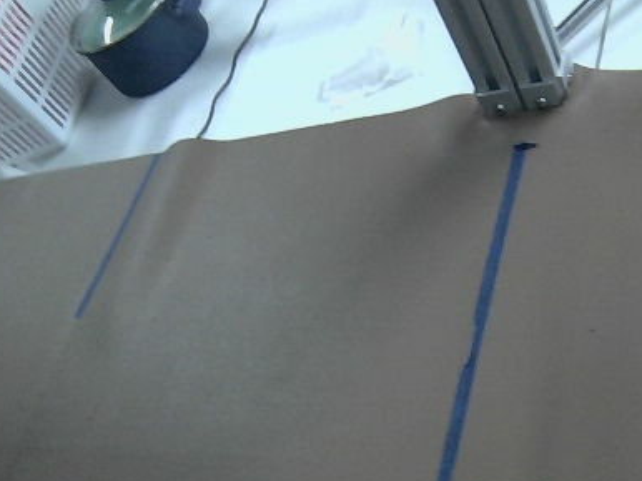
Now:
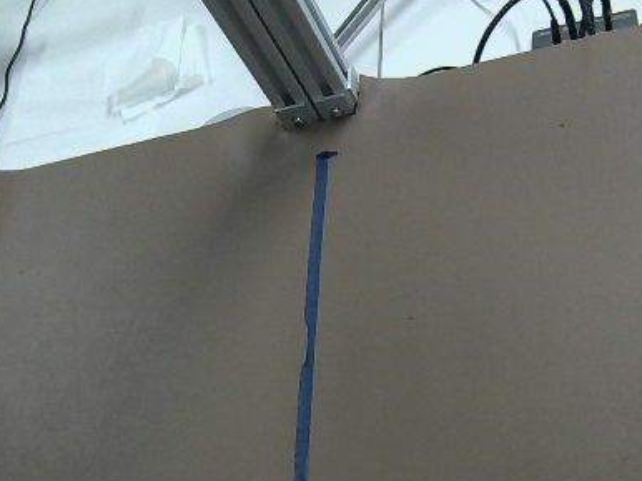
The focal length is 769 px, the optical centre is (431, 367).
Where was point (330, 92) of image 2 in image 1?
[538, 79]
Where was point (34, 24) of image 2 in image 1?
[267, 12]
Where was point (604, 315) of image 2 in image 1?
out of view
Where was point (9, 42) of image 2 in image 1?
[242, 27]
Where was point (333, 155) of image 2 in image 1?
[532, 147]
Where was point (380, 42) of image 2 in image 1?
[600, 42]
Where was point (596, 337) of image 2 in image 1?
out of view
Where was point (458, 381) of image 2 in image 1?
[638, 409]
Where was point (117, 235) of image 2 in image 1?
[302, 211]
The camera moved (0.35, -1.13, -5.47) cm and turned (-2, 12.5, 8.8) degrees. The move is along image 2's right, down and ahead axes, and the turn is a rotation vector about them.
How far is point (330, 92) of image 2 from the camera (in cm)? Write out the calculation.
In image 1: (538, 79)
Lens distortion: small
With the camera's turn undone = (538, 79) rotated by (2, -12.5, -8.8) degrees = (322, 48)
Disparity in y = 48 - 92 = -44 px
Pixels from centre = 48 - 367 = -319 px
Depth = (focal length * move down - pixels from centre * move ahead) / disparity = (769 * (-1.13) - (-319) * (-5.47)) / (-44) = (-868.97 - 1744.93) / (-44) = -2613.9 / (-44) = 59.4 cm
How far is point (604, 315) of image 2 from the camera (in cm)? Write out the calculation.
In image 1: out of view, so can't triangulate
Depth by eye ≈ 47.7 cm
